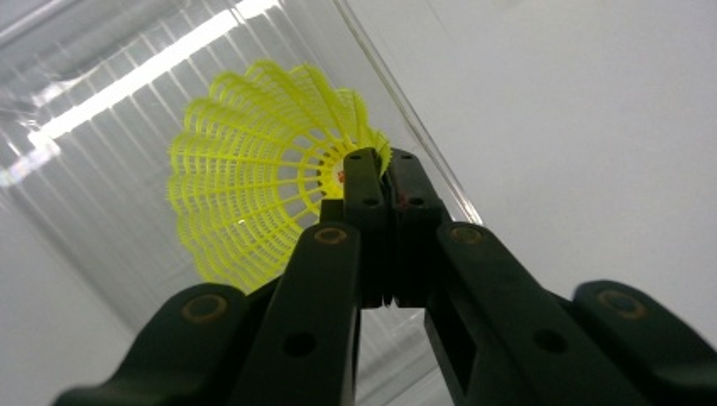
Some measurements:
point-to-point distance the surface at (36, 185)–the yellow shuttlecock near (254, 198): 9.8 cm.
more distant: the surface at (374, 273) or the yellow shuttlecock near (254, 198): The yellow shuttlecock near (254, 198).
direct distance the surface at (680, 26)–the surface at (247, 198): 25.4 cm.
